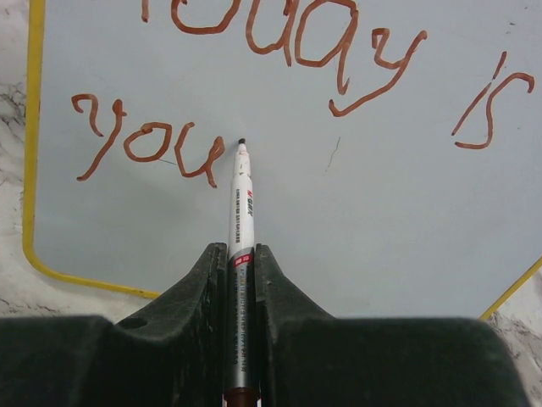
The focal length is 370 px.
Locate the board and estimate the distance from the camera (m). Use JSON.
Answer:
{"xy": [368, 204], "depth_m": 0.228}

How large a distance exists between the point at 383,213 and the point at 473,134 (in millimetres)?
67

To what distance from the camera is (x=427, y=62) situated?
0.183m

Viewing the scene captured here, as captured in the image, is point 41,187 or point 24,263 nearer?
point 41,187

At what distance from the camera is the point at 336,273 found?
0.259 m

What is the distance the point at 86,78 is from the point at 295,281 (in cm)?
17.8

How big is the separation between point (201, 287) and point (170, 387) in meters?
0.043

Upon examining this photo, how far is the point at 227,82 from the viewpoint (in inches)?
7.02

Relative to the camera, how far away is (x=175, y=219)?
0.719ft

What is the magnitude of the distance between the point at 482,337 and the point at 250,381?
77 millimetres

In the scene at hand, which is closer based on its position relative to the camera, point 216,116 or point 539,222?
point 216,116

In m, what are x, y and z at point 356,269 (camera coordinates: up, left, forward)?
(-0.046, -0.059, 0.258)

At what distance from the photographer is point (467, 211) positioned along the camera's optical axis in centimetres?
24.0

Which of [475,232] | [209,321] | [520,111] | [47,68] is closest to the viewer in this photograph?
[209,321]

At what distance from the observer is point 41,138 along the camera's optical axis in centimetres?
18.2

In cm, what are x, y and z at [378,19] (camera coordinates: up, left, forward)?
(8.4, -4.9, 17.0)

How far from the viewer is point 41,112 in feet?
0.574

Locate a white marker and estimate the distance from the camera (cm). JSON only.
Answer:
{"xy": [241, 195], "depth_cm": 15.7}

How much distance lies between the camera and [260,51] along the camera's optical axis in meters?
0.172
